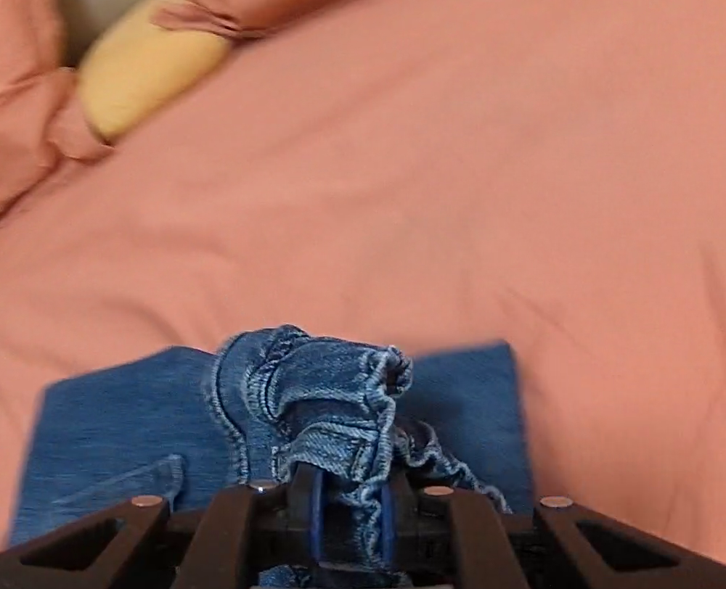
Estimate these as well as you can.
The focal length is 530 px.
Question: Is point <663, 109> further away from the camera than point <242, 527>? (yes/no)
Answer: yes

Question: need distance point <663, 109> to point <433, 542>
(Unit: mm) Just the number.
Answer: 349

Question: Is the camera closer to point <263, 11> than to point <433, 542>? (yes/no)
Answer: no

Question: Quick check: how far is point <673, 421> from point <242, 527> (mm)? Just the number.
Answer: 222

Question: what's the gap in depth from point <673, 421> to point <30, 298>
(Unit: mm) Just the number.
Answer: 293

Question: How far do you reckon point <263, 11> is from point <347, 471> (mm)? Just the number.
Answer: 566

Question: Depth reading at point <347, 471> (mm)? Just the number.
Answer: 114

